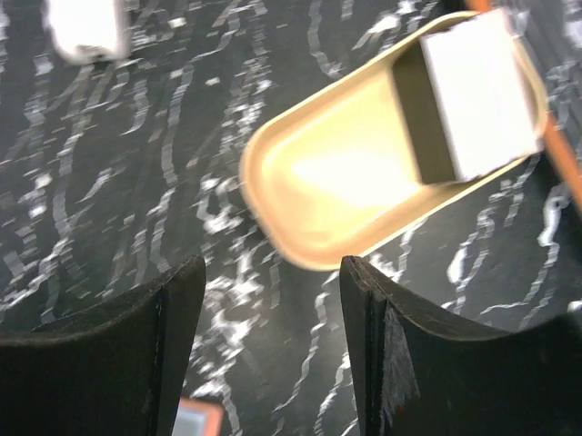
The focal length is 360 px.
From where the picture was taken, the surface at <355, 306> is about 111 millimetres away.
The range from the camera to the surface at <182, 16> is 255 millimetres.
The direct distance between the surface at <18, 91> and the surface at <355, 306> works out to 290 millimetres.
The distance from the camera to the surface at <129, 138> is 261 millimetres.
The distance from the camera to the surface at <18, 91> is 258 millimetres.
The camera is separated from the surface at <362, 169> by 259 millimetres.
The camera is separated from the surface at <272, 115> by 260 millimetres.
